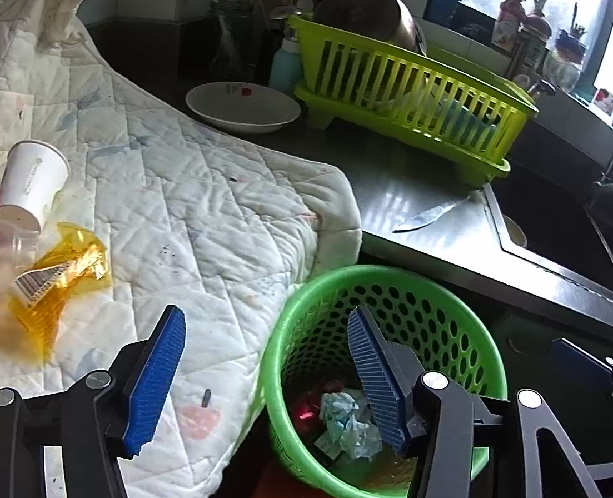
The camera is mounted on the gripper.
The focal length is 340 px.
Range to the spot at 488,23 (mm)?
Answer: 639 millimeters.
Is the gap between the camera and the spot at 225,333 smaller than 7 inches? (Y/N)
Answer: N.
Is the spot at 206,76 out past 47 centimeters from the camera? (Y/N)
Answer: Y.
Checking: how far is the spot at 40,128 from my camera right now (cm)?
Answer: 34.1 centimeters.
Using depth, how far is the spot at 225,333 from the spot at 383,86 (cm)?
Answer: 42.4 centimeters.
